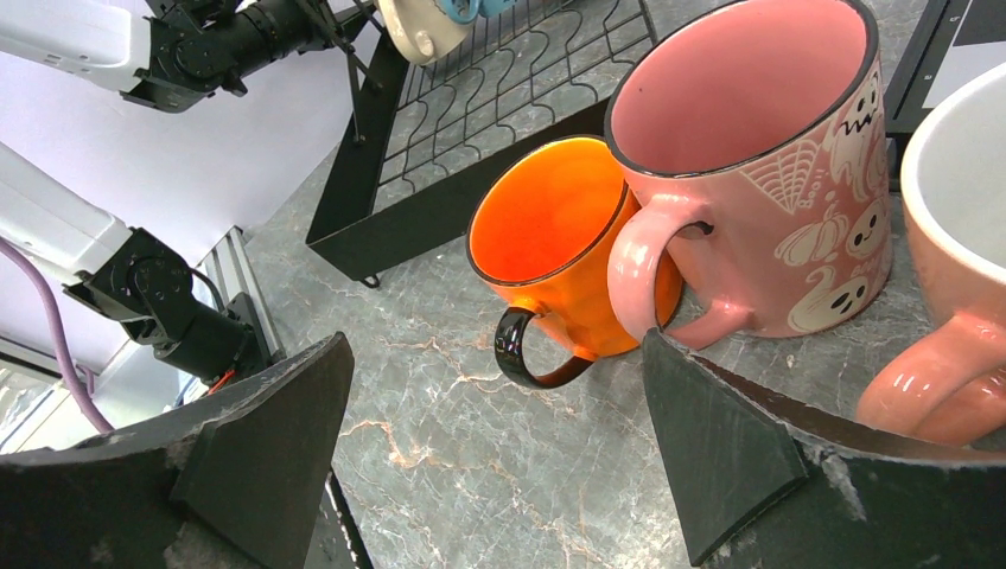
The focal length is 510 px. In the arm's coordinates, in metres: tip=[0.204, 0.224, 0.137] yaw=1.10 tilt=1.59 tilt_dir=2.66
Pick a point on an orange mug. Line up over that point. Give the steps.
Orange mug: pixel (558, 237)
Going straight down, the gripper lands at: (648, 478)
Offset right in the image: about -0.012 m
Offset up in the image: about 0.121 m
Image right, in the arm's axes = (cos(yaw), sin(yaw)) = (cos(1.10), sin(1.10)) = (0.454, 0.891)
Image up, in the arm's axes = (-sin(yaw), cos(yaw)) = (-0.891, 0.454)
Move = offset right * image right + offset up * image up = -0.012 * (0.454, 0.891) + 0.121 * (-0.891, 0.454) = (-0.113, 0.044) m
Goal = tip + move = (0.204, 0.224) + (-0.113, 0.044) = (0.091, 0.268) m
Length of the move = sqrt((-0.113)^2 + 0.044^2) = 0.121 m
Already lined up (within 0.02 m)? 0.121 >= 0.02, so no
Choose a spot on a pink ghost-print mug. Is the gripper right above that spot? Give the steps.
Pink ghost-print mug: pixel (759, 154)
Going straight down, the gripper lands at: (648, 478)
Offset right in the image: about 0.084 m
Offset up in the image: about 0.040 m
Image right, in the arm's axes = (cos(yaw), sin(yaw)) = (cos(1.10), sin(1.10)) = (0.454, 0.891)
Image up, in the arm's axes = (-sin(yaw), cos(yaw)) = (-0.891, 0.454)
Move = offset right * image right + offset up * image up = 0.084 * (0.454, 0.891) + 0.040 * (-0.891, 0.454) = (0.002, 0.093) m
Goal = tip + move = (0.204, 0.224) + (0.002, 0.093) = (0.206, 0.317) m
Length of the move = sqrt(0.002^2 + 0.093^2) = 0.093 m
Lined up (within 0.02 m)? 0.093 >= 0.02, so no
